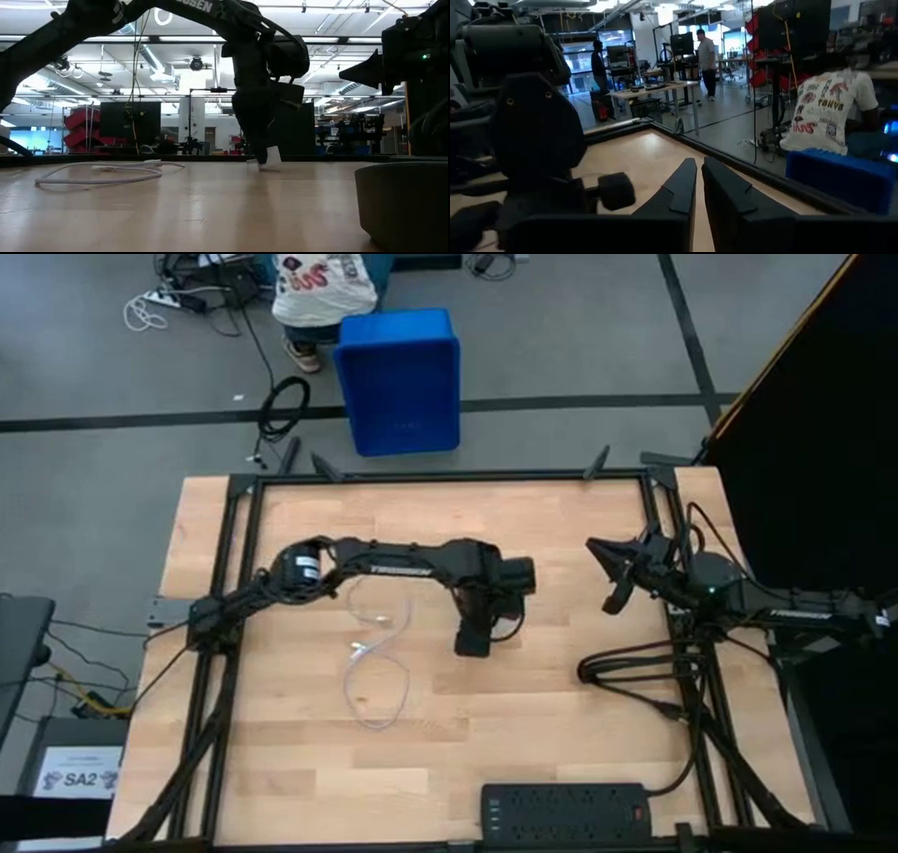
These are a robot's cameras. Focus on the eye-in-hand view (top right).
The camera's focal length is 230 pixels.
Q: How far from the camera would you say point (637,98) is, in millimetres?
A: 3424 mm.
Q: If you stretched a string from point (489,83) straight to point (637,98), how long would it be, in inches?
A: 128.9 in.
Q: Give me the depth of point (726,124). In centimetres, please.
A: 357.5 cm.
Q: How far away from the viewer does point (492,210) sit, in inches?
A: 8.5 in.
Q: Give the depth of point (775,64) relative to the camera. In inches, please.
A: 92.8 in.
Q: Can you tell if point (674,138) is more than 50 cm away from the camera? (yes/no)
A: Yes.
